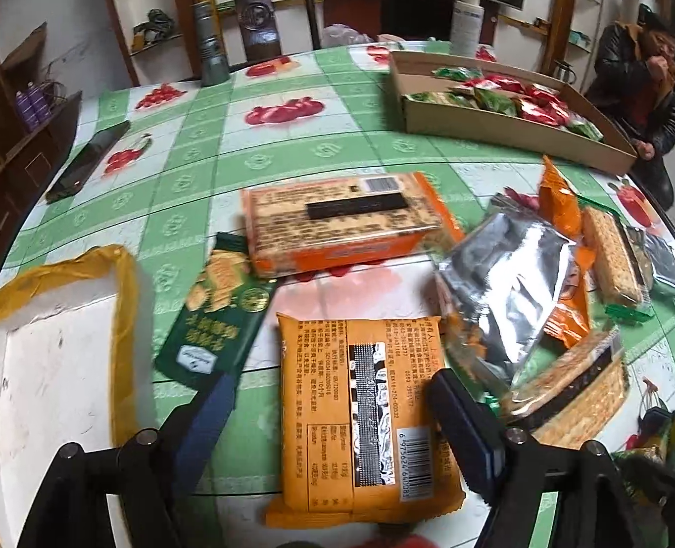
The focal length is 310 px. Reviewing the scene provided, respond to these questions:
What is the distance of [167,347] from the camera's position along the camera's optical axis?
13.8cm

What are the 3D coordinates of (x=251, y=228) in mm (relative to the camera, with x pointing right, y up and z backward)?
(-46, 25, -159)

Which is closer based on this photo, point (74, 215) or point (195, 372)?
point (195, 372)

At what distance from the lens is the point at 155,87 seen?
386mm

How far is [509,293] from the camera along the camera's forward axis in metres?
0.128

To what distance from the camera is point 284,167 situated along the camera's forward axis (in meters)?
0.232

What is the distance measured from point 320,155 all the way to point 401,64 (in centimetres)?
26.0

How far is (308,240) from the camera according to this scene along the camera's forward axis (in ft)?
0.507

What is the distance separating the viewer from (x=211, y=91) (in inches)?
14.74

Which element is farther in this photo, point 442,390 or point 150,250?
point 150,250

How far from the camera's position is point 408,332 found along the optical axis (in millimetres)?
131

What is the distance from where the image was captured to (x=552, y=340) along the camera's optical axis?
14.3 centimetres

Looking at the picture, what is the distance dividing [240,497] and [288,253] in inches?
4.76

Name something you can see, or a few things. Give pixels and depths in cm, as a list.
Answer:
- yellow-rimmed tray (122, 313): 11.9 cm
- orange cracker pack (365, 412): 11.1 cm

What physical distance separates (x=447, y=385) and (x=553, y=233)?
10.6 centimetres

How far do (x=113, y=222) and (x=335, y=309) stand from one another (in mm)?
212

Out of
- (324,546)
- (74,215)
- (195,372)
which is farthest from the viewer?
(74,215)

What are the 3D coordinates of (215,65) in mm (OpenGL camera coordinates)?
(-189, 334, -371)
